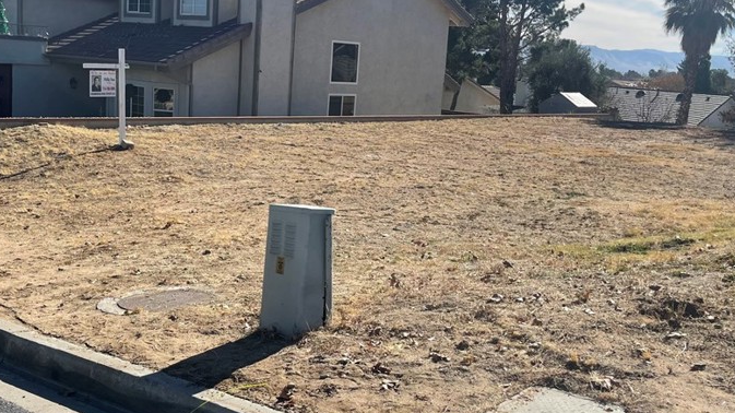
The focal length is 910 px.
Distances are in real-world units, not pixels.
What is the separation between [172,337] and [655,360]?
3.43 meters

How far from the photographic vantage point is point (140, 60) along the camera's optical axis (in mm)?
26715

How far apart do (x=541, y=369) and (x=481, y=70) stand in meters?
49.9

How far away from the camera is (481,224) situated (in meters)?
11.3

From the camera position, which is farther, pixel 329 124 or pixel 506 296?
pixel 329 124

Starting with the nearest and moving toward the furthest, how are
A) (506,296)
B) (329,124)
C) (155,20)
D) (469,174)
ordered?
(506,296) < (469,174) < (329,124) < (155,20)

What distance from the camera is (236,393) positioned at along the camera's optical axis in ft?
18.5

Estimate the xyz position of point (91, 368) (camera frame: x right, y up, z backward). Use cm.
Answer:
(-192, -113, -624)

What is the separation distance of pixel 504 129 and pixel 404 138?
4.95 meters

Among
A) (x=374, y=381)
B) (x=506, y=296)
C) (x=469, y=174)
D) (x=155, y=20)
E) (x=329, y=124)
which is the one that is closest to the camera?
(x=374, y=381)

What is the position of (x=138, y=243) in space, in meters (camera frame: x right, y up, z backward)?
(-2.63, -0.42, -10.32)

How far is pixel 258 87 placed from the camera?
2865 cm

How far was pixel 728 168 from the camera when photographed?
18138 millimetres

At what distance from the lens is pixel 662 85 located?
74.3 m

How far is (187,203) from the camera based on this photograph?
12819mm

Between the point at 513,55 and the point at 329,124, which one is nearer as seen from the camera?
the point at 329,124

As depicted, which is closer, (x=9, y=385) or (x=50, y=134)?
(x=9, y=385)

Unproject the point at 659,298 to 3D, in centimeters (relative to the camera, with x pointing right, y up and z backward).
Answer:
(218, -69, -688)

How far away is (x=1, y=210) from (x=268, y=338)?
294 inches

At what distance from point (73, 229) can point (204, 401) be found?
6391mm

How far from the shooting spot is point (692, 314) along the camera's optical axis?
6542 mm

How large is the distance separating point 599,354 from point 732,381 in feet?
2.68

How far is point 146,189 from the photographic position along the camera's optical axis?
13780 millimetres
